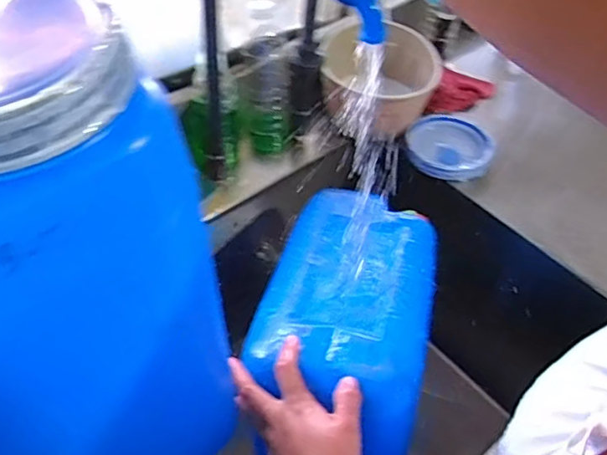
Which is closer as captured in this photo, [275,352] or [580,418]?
[580,418]

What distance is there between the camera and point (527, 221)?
2.553ft

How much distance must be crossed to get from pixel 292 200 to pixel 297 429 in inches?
16.32

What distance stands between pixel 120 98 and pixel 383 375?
1.207 ft

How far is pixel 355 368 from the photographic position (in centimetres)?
52.5

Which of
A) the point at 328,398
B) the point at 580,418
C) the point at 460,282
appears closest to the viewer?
the point at 580,418

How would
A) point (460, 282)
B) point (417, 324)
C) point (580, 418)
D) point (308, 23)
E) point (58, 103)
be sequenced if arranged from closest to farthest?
point (58, 103), point (580, 418), point (417, 324), point (308, 23), point (460, 282)

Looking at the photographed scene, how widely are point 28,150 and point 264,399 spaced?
353 millimetres

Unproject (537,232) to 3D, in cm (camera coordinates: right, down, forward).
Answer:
(30.8, 0.7, 76.8)

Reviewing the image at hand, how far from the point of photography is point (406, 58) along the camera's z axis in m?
0.876

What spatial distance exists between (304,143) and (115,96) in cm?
63.1

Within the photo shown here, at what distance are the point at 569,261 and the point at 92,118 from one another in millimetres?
668

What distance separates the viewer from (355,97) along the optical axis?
496 mm

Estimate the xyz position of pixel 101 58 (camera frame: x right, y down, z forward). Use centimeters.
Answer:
(-8.4, -7.0, 23.2)

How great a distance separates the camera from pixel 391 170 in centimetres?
51.7

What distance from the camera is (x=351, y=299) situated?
1.935 feet

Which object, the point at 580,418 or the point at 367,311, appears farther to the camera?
the point at 367,311

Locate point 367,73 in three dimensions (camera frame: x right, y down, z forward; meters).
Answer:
(0.052, -0.126, 0.468)

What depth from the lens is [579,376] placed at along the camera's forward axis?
0.318 meters

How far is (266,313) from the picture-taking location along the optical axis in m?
0.586

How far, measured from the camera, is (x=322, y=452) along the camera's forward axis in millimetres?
457

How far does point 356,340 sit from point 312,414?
9.3cm

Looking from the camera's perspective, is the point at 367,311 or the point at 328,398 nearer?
the point at 328,398
